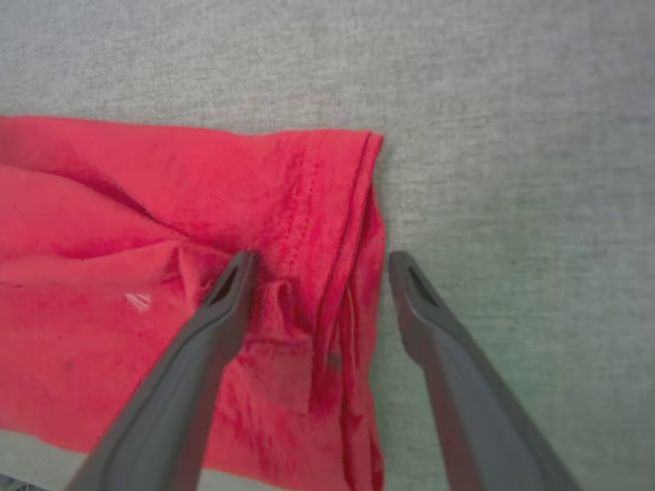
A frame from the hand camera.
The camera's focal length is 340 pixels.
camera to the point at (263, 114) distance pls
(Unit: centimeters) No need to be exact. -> ~11 cm
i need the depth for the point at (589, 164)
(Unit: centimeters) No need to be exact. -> ~9 cm
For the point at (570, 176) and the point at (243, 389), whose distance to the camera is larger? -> The point at (243, 389)
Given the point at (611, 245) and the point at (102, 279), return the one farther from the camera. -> The point at (102, 279)
